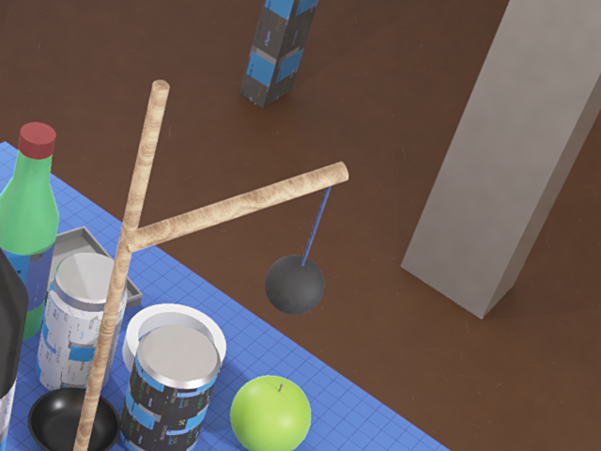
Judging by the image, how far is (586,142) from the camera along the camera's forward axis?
117.71 inches

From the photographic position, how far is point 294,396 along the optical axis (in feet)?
3.882

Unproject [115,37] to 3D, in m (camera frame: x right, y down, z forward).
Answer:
(-0.405, -0.411, 2.829)

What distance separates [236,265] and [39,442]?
49.42 inches

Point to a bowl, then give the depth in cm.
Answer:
(63, 420), 117.7 cm

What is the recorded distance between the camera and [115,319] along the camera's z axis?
2.941ft

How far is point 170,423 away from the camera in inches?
44.61

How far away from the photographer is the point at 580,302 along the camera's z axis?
2.548 m

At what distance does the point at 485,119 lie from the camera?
223.2cm

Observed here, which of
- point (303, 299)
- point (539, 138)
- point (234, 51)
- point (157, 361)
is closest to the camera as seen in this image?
point (303, 299)

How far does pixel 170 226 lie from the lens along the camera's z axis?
85.7cm

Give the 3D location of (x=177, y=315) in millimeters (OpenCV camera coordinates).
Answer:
(-123, 89, 1290)

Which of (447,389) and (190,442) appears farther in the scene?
(447,389)

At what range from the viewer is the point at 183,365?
111.8cm

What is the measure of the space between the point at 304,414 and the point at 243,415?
0.184 ft

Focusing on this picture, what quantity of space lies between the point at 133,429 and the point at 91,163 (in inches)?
54.91

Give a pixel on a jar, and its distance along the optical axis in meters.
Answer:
[76, 321], 1.132 meters

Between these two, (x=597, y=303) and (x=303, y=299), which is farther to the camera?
(x=597, y=303)

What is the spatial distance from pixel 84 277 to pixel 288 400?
0.707ft
